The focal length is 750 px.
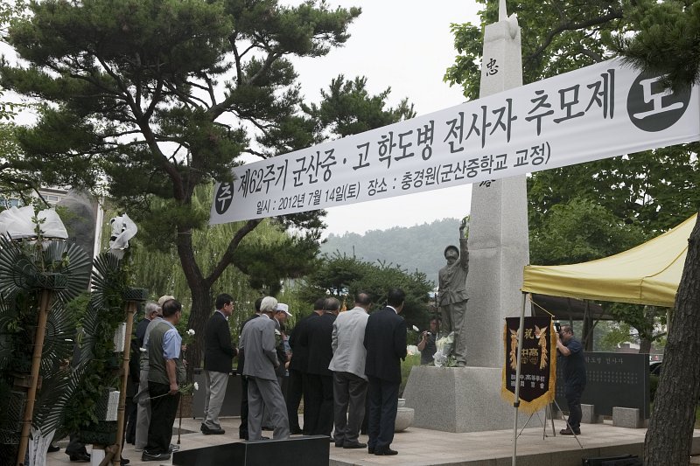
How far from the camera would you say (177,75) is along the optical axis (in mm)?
12289

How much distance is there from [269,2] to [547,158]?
650 cm

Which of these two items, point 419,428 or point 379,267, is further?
point 379,267

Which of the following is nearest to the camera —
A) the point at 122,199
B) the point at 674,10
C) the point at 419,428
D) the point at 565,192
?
the point at 674,10

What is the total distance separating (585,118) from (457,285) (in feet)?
12.9

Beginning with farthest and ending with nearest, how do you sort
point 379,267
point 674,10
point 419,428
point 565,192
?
point 379,267, point 565,192, point 419,428, point 674,10

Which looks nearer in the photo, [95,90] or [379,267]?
[95,90]

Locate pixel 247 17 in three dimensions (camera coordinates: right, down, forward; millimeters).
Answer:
(-1683, -3523, 12305)

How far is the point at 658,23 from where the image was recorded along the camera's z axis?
5590mm

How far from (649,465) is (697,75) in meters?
3.06

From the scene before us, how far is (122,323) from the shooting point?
576 cm

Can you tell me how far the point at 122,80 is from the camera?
12.1m

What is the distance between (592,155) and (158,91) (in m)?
7.44

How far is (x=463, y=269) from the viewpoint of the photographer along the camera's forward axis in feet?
35.9

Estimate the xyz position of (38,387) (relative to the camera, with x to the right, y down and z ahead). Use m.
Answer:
(-2.01, 1.00, 4.84)

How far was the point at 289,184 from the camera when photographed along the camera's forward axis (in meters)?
10.9

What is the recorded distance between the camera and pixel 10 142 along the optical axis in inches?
509

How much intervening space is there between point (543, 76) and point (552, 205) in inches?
147

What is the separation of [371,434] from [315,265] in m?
5.44

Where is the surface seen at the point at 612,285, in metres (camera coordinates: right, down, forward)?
(2.53, 0.51, 7.26)

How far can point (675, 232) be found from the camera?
336 inches

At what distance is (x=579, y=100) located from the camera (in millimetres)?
7641

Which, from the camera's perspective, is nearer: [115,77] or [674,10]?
[674,10]
